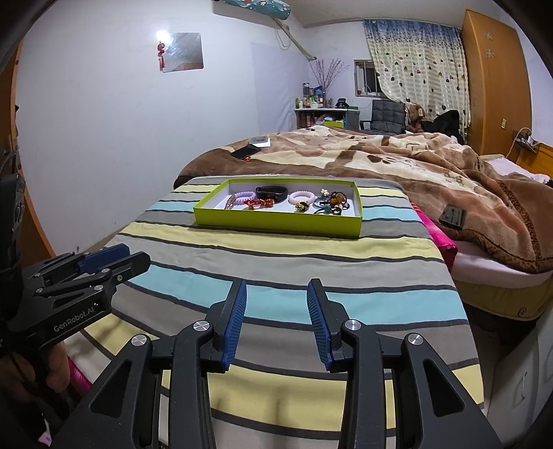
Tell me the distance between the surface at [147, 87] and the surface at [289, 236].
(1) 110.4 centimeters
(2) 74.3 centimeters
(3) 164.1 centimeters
3
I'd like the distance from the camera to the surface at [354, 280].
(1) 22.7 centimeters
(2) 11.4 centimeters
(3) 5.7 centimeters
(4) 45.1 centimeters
1
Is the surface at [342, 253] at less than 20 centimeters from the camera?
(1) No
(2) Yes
1
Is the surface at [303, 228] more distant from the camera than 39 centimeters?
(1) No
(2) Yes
1
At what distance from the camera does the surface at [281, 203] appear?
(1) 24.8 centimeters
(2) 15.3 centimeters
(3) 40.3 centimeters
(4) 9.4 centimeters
3
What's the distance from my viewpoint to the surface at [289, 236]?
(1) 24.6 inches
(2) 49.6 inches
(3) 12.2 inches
3
